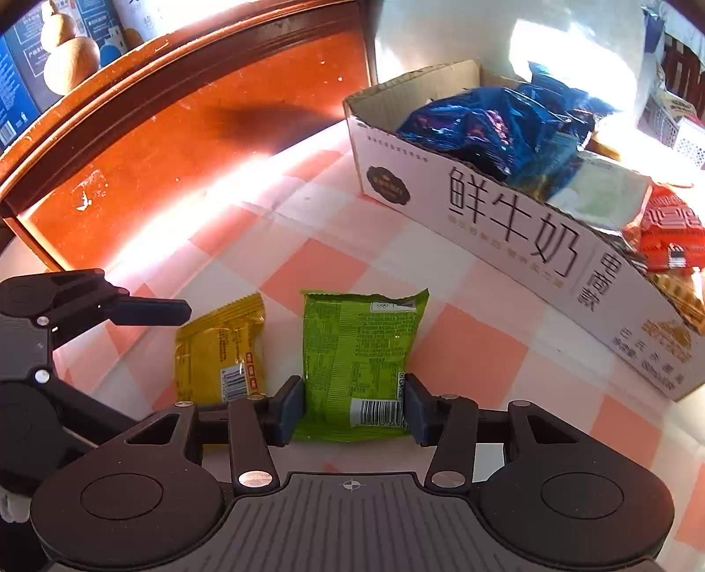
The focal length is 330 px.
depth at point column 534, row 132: 14.7 centimetres.
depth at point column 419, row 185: 19.6 centimetres.
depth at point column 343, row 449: 14.9 centimetres.
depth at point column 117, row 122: 19.1 centimetres.
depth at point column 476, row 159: 15.2 centimetres.
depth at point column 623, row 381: 14.2 centimetres.
